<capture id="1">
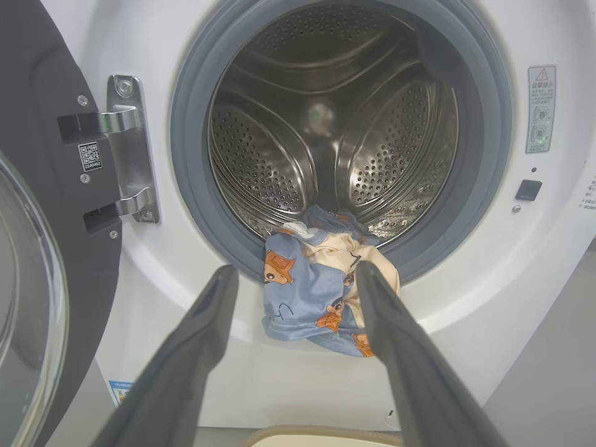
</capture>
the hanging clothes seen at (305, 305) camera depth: 0.308 m
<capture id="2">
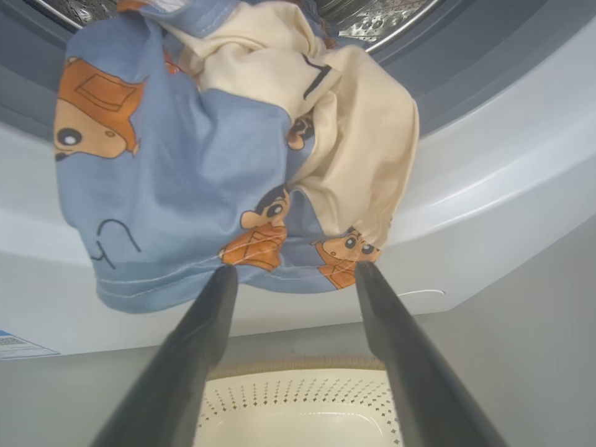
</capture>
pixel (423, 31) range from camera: 0.179 m
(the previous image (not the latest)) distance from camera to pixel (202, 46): 0.246 m
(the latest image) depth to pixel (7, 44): 0.138 m
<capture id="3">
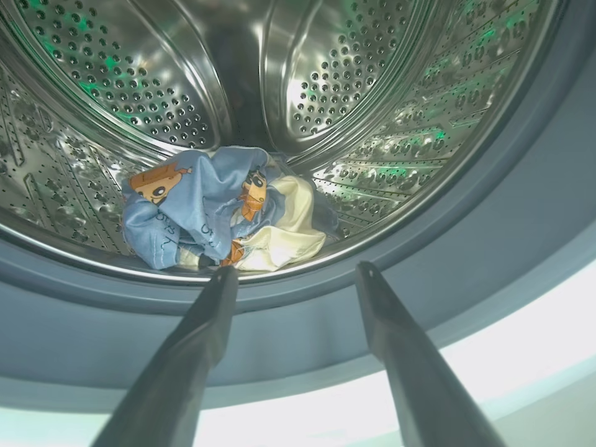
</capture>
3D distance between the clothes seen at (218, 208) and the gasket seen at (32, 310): 0.116 m
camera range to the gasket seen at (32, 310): 0.150 m
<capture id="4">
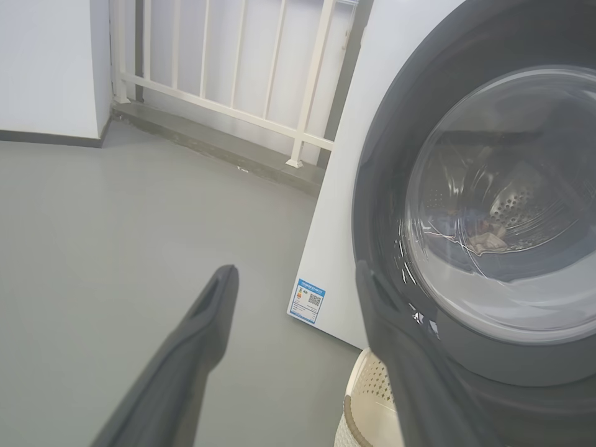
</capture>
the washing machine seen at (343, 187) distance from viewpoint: 0.547 m
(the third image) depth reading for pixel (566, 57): 0.114 m
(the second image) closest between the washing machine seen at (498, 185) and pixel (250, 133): pixel (250, 133)
